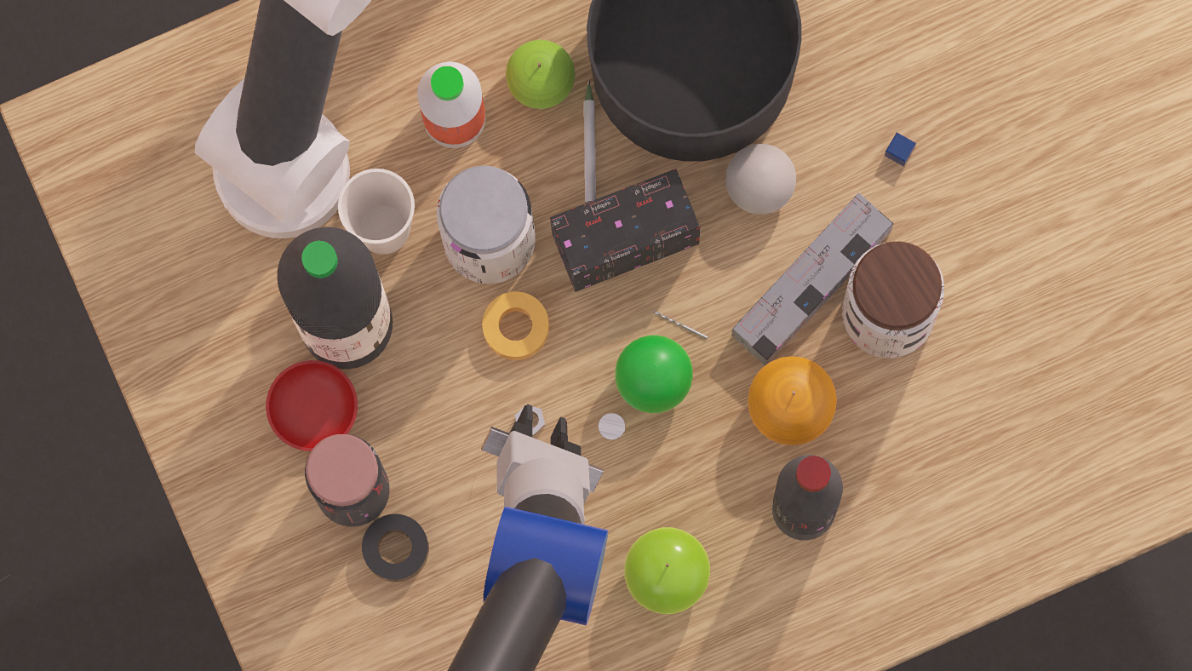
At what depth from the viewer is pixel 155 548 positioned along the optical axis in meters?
4.542

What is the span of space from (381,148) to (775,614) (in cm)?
58.1

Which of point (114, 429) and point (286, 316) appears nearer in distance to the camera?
point (286, 316)

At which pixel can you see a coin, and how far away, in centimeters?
(611, 426), 370.0 centimeters

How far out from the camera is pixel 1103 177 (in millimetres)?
3739

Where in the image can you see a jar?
[347,479]

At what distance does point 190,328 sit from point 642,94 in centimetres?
48.4

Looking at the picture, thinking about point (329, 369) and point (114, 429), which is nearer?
point (329, 369)

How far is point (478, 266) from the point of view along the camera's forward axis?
3642 mm

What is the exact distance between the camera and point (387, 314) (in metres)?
3.654

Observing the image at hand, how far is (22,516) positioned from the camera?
14.932 ft

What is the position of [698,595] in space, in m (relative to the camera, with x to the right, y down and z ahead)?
(0.094, 0.240, 3.623)

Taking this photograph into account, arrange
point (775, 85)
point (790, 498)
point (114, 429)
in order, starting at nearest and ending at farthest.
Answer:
point (790, 498) → point (775, 85) → point (114, 429)

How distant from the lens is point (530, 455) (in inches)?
134.17

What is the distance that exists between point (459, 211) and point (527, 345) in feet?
0.558

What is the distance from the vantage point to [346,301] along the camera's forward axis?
347.1cm

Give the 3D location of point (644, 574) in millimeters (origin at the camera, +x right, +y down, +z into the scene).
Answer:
(45, 219, 3607)

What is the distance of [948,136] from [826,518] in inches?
16.60

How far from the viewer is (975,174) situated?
3741 mm
